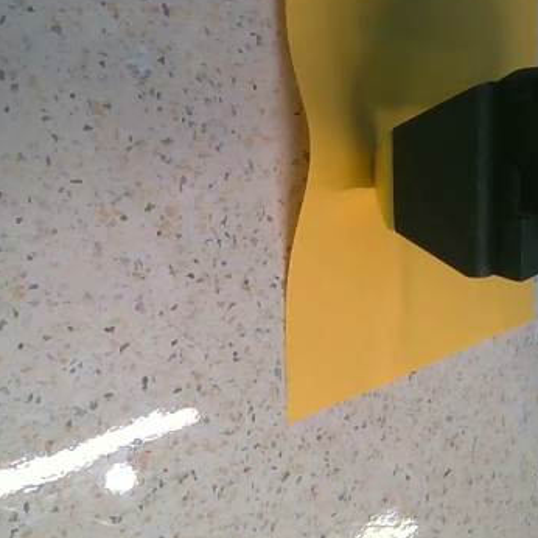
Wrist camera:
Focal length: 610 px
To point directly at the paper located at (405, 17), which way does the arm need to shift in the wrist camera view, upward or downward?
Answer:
up
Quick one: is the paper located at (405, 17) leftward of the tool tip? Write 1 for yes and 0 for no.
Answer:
0
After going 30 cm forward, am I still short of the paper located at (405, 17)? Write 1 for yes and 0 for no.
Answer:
0
